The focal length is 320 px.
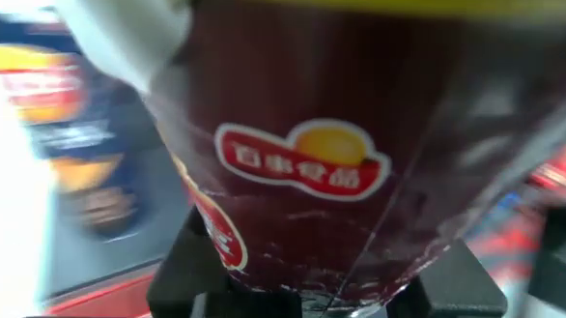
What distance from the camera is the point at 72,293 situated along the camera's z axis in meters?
0.24

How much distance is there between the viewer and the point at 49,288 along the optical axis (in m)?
0.24

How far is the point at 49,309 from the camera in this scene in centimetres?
23.2

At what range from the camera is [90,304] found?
0.24m

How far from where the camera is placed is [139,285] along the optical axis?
254 millimetres
